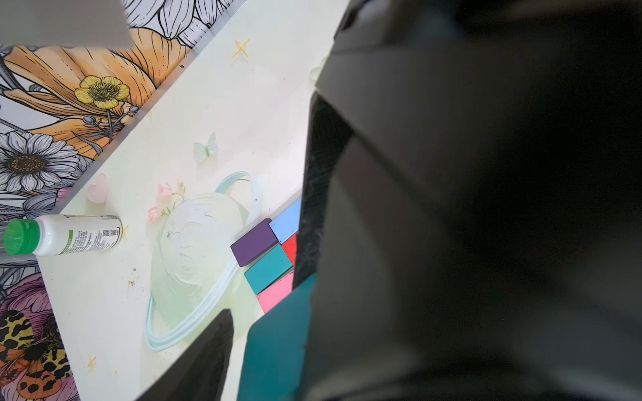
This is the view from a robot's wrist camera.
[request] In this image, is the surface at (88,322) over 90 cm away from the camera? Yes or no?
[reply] no
